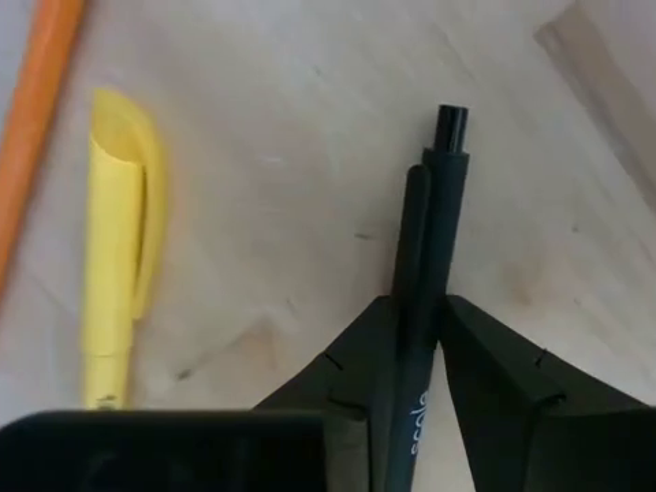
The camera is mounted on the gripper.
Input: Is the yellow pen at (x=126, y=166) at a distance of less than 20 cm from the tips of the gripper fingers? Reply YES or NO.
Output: YES.
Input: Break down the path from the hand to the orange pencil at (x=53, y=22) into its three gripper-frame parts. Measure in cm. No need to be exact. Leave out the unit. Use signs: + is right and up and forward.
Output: -7, 6, -1
